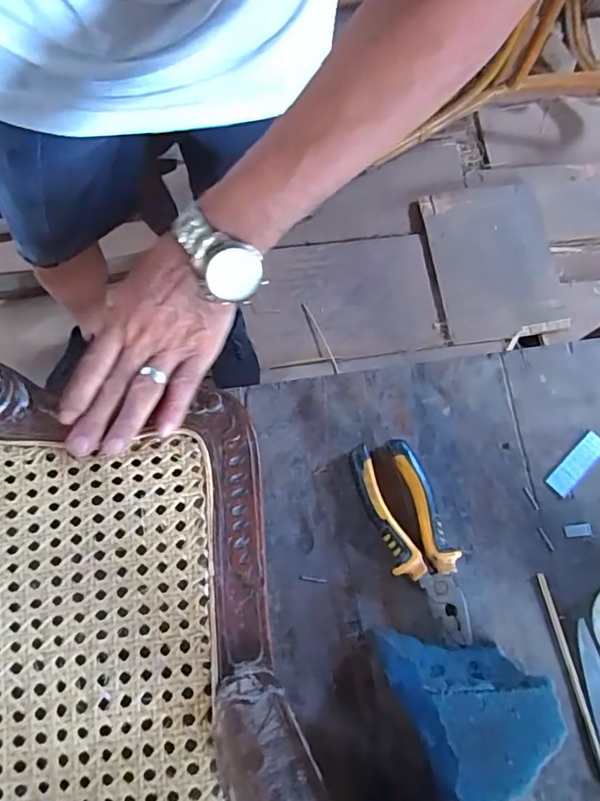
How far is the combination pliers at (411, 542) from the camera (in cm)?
39.7
